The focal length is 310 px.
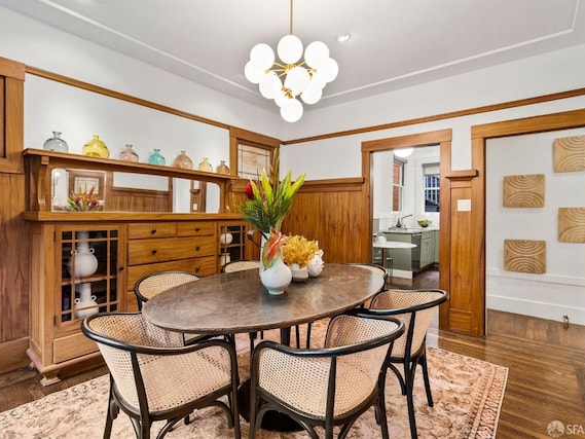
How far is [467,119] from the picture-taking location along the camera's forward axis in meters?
3.42

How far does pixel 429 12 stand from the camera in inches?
95.7

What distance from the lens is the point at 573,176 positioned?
3784mm

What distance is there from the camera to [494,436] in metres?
1.77

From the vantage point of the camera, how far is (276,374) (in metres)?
1.31

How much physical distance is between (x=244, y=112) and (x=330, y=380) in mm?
3863

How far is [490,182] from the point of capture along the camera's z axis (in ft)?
14.2

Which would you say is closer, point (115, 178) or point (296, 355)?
point (296, 355)

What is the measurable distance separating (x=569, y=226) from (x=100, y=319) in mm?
4912

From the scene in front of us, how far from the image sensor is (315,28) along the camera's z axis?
2.61 metres

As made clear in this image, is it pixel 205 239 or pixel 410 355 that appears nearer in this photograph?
pixel 410 355

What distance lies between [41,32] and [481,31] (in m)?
3.73

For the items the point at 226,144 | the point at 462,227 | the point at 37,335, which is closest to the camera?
the point at 37,335

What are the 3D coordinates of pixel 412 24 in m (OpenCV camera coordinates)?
(1.00, -1.63, 2.58)

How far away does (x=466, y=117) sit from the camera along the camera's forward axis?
343 cm

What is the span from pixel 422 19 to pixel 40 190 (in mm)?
3302

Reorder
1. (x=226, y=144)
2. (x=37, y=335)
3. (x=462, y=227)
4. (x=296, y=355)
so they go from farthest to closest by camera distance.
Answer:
(x=226, y=144)
(x=462, y=227)
(x=37, y=335)
(x=296, y=355)

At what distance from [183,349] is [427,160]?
25.0ft

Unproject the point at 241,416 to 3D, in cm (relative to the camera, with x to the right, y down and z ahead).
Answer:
(-31, 120, 187)

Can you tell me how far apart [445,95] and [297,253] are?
2.83 m

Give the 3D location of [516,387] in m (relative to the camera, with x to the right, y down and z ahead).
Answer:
(1.66, 1.24, 2.30)

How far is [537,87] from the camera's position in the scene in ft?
10.0

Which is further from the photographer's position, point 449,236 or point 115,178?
point 449,236
